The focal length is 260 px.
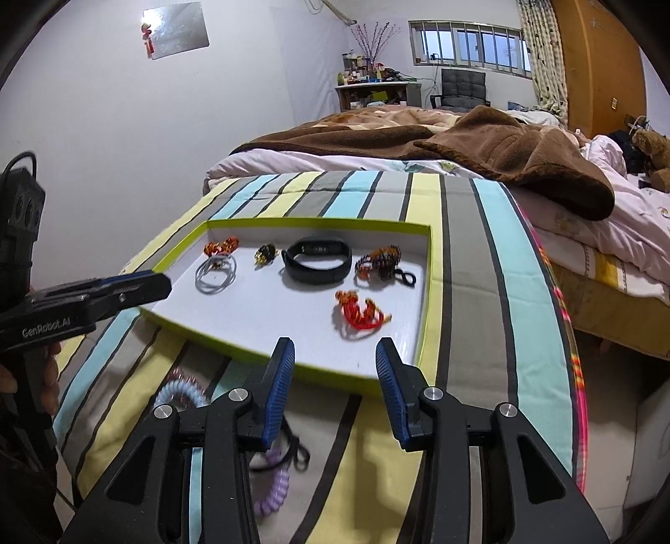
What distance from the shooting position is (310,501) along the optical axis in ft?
0.339

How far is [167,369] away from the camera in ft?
0.601

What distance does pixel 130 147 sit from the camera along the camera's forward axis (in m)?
0.842

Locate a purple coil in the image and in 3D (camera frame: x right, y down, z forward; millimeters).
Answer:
[272,489], at (-34, 116, 105)

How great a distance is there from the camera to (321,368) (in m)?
0.133

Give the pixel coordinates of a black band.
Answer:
[316, 259]

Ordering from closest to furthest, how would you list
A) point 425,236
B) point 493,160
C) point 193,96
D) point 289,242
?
point 425,236, point 289,242, point 493,160, point 193,96

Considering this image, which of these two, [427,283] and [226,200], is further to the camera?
[226,200]

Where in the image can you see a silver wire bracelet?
[216, 270]

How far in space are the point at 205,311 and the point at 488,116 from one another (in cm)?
82.8

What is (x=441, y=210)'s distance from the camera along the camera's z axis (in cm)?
29.7

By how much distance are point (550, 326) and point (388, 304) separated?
0.454 feet

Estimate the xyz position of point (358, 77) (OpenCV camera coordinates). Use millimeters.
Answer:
(253, -2021, 1962)

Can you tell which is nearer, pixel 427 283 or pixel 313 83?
pixel 427 283

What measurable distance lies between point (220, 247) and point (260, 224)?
0.060 metres

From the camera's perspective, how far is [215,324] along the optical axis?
0.690 ft

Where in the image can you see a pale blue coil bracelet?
[178,393]

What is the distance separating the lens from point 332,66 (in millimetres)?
1837

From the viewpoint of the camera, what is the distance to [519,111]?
4.907 ft

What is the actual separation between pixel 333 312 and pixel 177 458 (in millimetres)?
160

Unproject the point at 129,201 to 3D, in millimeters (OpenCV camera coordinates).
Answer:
(-1022, -397, 946)
